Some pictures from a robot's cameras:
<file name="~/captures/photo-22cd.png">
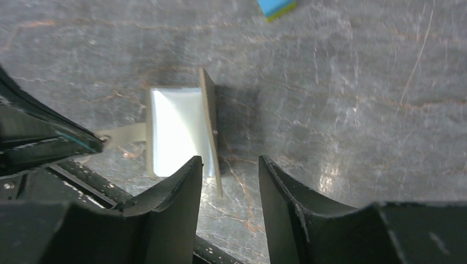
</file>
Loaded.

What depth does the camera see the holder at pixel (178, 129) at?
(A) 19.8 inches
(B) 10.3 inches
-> B
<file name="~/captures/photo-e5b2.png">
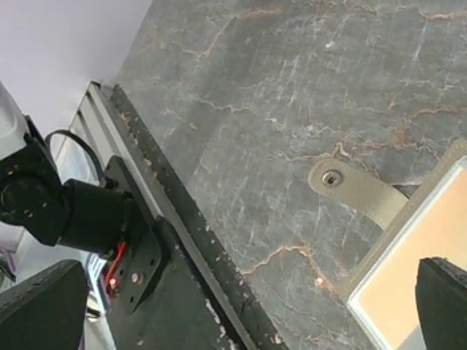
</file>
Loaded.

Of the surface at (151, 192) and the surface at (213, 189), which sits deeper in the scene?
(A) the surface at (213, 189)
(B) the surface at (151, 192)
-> B
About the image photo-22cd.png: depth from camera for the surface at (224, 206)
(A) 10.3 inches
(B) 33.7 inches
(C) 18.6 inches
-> A
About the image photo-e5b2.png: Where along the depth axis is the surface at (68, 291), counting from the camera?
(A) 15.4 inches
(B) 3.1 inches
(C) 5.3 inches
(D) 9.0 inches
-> C
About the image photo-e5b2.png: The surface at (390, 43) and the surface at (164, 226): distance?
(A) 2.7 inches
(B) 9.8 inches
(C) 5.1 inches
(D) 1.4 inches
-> B
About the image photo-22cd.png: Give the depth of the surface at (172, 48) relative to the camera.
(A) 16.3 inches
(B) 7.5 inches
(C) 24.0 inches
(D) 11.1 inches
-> D
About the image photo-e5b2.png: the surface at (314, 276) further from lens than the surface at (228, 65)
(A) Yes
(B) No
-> B
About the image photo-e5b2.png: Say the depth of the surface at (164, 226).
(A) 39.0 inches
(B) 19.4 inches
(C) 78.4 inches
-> B
